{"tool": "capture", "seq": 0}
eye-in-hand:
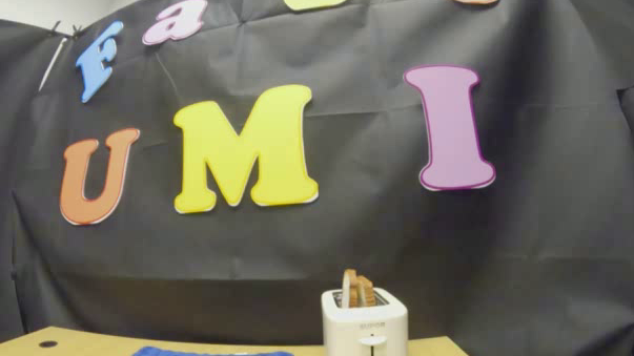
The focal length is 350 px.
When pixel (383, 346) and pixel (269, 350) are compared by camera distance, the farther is pixel (269, 350).
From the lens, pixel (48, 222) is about 82.6 centimetres away.
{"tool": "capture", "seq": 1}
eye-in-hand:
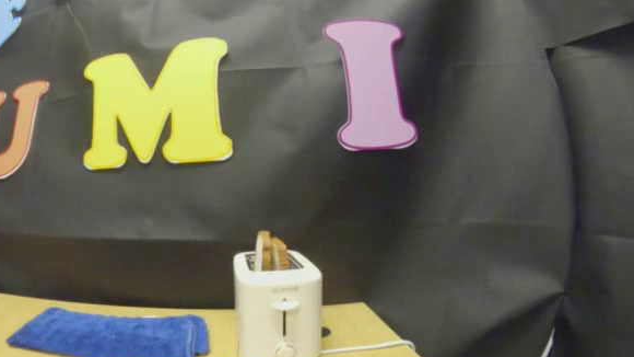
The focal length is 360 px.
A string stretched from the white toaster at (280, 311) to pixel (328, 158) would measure 32.4 centimetres.
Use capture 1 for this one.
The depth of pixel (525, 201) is 58.5 centimetres.
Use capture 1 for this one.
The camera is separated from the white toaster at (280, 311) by 42.6 centimetres.
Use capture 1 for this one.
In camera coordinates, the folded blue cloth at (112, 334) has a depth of 48.6 centimetres.
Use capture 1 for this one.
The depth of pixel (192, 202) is 65.5 centimetres.
